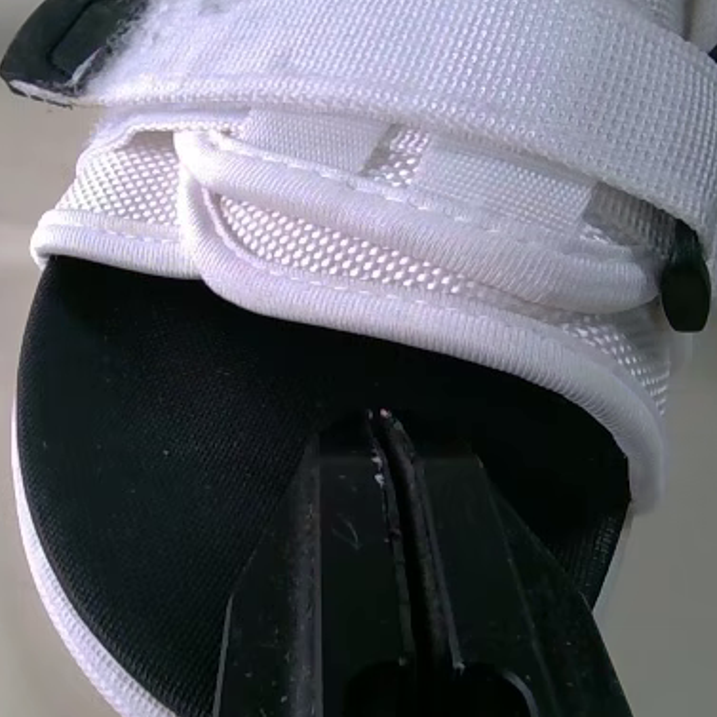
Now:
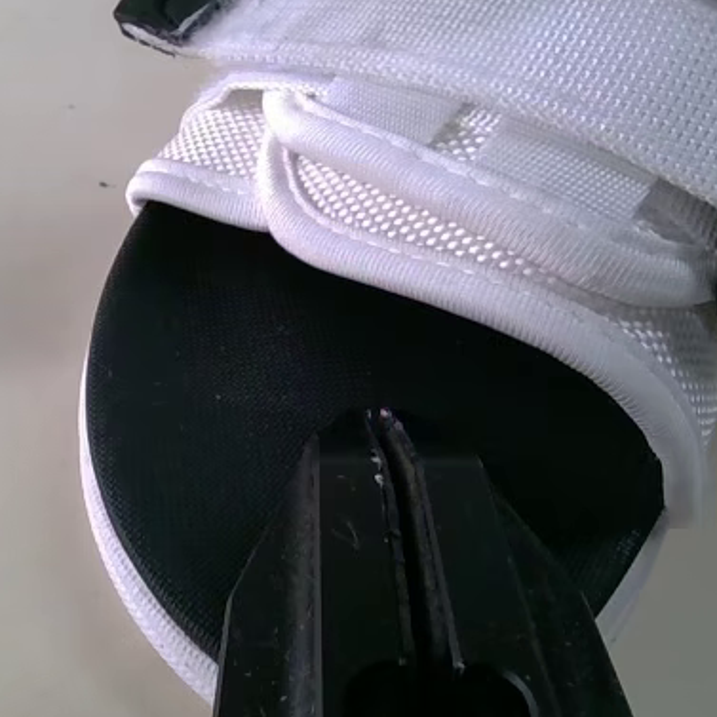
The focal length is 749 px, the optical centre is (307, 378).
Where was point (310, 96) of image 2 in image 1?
[226, 132]
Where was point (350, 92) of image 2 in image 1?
[269, 124]
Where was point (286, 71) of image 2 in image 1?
[195, 109]
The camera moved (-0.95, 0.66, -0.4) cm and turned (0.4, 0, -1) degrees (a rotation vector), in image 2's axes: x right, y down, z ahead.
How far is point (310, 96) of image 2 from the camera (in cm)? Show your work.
Same point in image 1: (226, 132)
Lens distortion: small
Without the rotation = (226, 132) rotated by (-0.4, 0, 1) degrees = (230, 136)
Parallax in x = 230 - 310 = -80 px
Pixels from centre = 230 - 307 = -77 px
Depth = (focal length × move right - pixels from centre × move ahead) / parallax = (749 × (-0.95) - (-77) × (-0.4)) / (-80) = (-711.55 - 30.8) / (-80) = -742.35 / (-80) = 9.3 cm
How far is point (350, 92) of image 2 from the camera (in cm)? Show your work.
Same point in image 1: (269, 124)
Lens distortion: small
Without the rotation = (269, 124) rotated by (-0.4, 0, 1) degrees = (273, 129)
Parallax in x = 273 - 350 = -77 px
Pixels from centre = 273 - 307 = -34 px
Depth = (focal length × move right - pixels from centre × move ahead) / parallax = (749 × (-0.95) - (-34) × (-0.4)) / (-77) = (-711.55 - 13.6) / (-77) = -725.15 / (-77) = 9.4 cm
